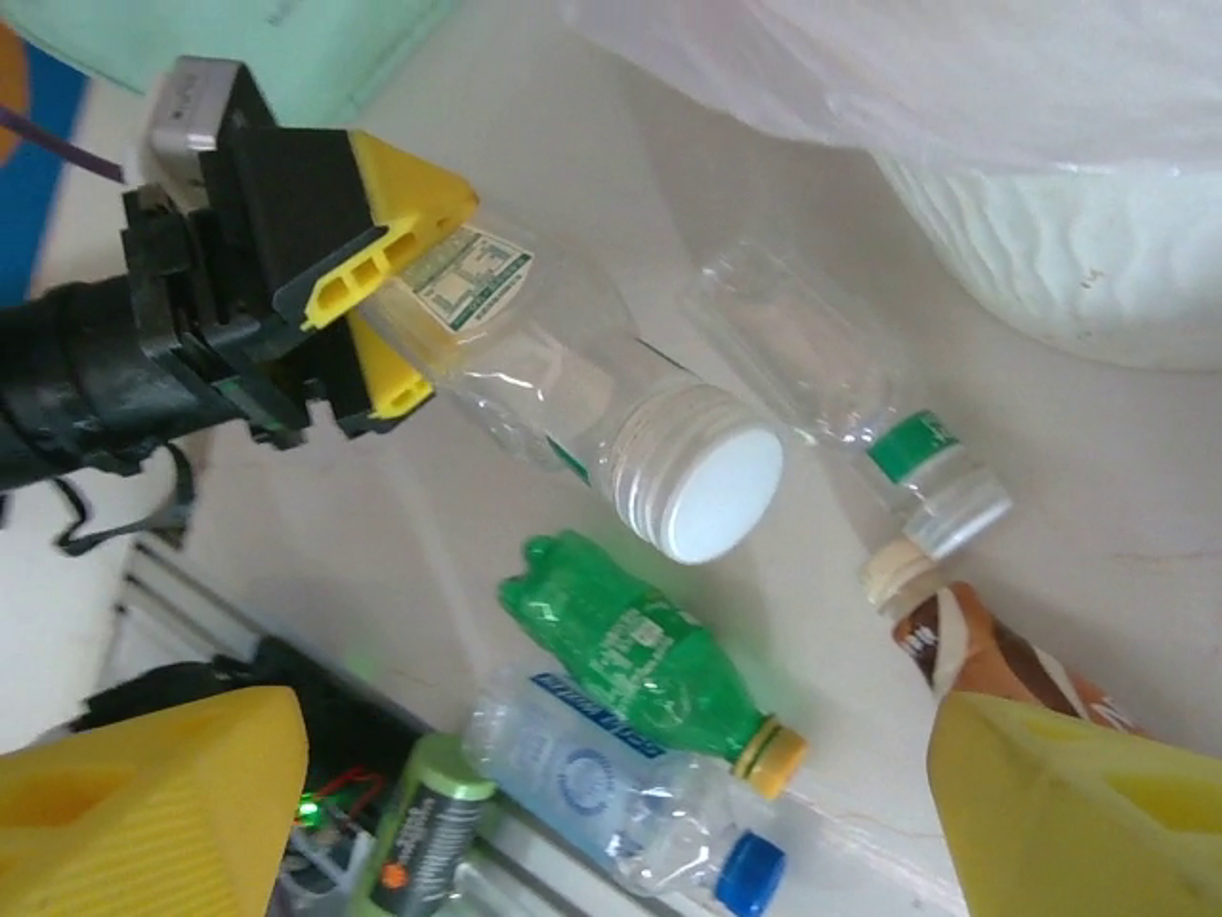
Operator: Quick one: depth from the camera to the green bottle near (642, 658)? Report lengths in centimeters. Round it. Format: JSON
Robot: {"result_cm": 33}
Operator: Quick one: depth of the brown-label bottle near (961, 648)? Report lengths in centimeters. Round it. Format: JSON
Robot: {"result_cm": 28}
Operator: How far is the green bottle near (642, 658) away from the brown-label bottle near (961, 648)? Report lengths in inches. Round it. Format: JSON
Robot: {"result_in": 5}
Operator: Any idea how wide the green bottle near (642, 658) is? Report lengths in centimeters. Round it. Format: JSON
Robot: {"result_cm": 5}
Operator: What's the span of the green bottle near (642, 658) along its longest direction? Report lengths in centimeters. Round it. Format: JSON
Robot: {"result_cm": 16}
